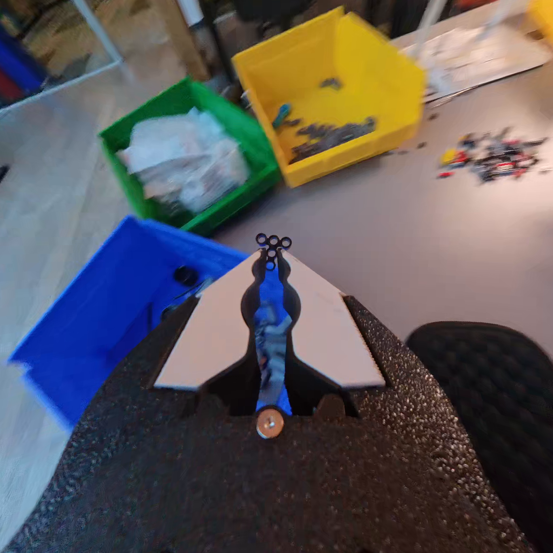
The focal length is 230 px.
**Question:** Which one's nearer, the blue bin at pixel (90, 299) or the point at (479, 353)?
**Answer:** the point at (479, 353)

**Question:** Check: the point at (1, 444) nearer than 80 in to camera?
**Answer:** yes

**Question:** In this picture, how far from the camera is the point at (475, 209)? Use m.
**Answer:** 0.308 m

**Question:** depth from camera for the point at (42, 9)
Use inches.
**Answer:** 176.2 in

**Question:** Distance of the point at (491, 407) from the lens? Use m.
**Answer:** 0.206 m

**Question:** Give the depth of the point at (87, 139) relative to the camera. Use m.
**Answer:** 2.218 m

